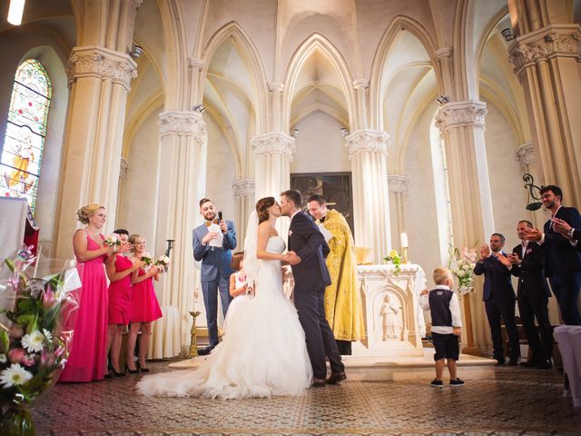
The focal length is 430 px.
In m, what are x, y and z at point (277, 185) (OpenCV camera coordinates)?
(-0.34, -0.84, 11.23)

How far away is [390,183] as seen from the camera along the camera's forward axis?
15383mm

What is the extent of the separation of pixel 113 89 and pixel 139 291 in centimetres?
323

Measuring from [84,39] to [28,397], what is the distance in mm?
6292

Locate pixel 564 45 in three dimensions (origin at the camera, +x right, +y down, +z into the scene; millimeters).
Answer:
(3808, -2393, 5996)

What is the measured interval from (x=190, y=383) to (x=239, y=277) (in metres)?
2.25

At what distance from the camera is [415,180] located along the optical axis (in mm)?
15625

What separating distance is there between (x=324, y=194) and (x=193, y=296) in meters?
8.09

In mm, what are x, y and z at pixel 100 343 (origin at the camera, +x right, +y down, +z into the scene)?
(-1853, 1225, 4199)

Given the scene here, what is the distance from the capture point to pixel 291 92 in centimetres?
1207

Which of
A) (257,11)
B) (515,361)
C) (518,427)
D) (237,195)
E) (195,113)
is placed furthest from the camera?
(237,195)

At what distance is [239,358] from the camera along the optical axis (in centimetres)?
341

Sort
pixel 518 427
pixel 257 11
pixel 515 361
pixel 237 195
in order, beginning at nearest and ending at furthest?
pixel 518 427
pixel 515 361
pixel 257 11
pixel 237 195

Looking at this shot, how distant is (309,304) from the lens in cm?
382

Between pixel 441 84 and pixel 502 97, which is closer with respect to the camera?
pixel 441 84

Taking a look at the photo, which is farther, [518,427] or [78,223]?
[78,223]

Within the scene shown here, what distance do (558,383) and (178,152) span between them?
7.75 metres

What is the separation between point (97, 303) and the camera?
4180 millimetres

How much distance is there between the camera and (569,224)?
4215 millimetres

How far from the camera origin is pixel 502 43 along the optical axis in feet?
39.5

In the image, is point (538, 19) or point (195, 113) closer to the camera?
point (538, 19)

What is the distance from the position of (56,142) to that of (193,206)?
4860mm

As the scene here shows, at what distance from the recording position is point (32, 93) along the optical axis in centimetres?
1095
